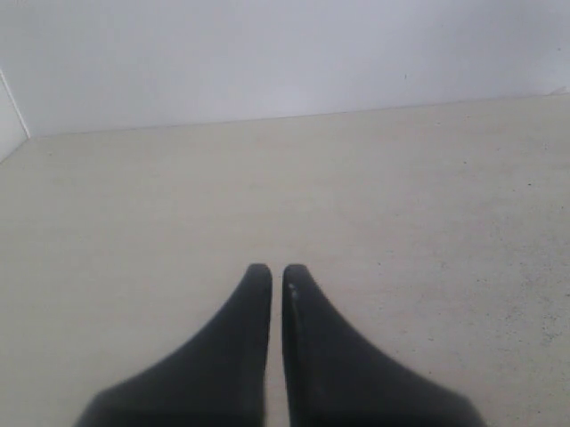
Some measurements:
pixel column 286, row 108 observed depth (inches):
26.7
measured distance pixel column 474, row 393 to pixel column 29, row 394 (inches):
11.8
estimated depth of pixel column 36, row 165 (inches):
24.6
